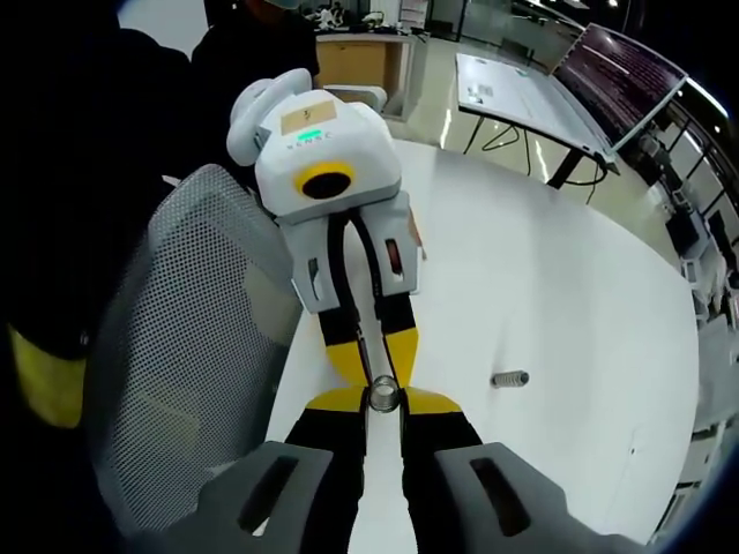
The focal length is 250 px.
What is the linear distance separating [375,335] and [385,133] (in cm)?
19.9

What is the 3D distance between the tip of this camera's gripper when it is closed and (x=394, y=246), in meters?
0.09

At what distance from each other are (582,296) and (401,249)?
12.74 inches

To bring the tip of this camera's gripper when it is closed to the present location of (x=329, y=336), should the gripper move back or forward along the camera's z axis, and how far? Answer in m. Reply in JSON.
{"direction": "forward", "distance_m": 0.022}

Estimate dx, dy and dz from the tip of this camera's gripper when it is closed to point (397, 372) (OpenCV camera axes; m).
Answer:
(0.008, -0.004, 0.021)

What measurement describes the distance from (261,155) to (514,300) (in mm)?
297

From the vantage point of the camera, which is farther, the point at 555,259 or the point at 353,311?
the point at 555,259

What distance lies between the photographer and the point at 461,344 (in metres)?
0.25

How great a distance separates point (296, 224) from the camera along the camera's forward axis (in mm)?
147

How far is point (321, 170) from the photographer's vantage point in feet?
0.30

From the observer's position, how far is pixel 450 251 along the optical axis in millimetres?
296

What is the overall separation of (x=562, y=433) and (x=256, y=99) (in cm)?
42.0

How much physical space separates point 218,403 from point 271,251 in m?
0.17

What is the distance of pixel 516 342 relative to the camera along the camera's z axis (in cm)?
24.9

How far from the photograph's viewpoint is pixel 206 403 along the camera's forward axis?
0.17 m

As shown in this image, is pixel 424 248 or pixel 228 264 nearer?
pixel 228 264

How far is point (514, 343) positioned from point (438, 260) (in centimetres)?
13.7

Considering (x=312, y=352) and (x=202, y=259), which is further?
(x=312, y=352)

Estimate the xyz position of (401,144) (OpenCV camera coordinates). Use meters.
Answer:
(0.040, -0.244, 0.387)

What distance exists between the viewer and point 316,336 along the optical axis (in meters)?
0.25

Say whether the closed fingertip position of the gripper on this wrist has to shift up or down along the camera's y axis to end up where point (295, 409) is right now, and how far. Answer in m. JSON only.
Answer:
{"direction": "down", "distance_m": 0.070}

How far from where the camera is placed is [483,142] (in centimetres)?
163.6

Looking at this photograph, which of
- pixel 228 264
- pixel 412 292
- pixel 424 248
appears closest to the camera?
pixel 412 292

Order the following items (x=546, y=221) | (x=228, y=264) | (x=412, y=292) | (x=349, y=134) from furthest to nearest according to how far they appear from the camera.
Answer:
(x=546, y=221)
(x=228, y=264)
(x=412, y=292)
(x=349, y=134)

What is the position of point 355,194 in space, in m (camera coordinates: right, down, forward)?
(-0.013, -0.047, 0.127)

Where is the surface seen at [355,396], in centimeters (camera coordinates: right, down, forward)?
(-1.0, 5.1, 10.0)

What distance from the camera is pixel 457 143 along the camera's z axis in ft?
5.25
